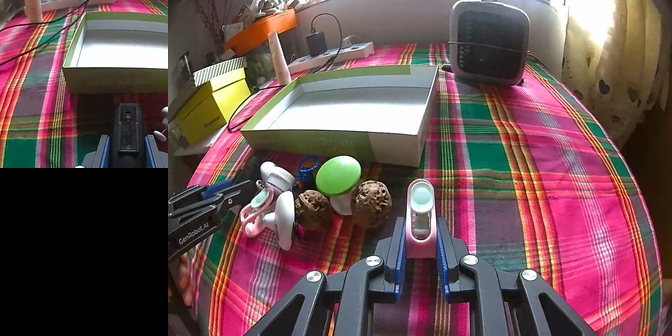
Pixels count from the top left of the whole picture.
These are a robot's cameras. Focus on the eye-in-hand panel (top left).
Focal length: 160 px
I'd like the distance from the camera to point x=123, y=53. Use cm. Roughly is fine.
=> 20 centimeters
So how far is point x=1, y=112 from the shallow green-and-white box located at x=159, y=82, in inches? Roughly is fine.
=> 7 inches
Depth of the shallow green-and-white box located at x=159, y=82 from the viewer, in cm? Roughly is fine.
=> 14 centimeters
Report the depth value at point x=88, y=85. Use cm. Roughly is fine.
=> 15 centimeters
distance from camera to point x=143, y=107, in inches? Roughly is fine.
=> 6 inches
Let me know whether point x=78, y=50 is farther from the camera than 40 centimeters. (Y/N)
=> N
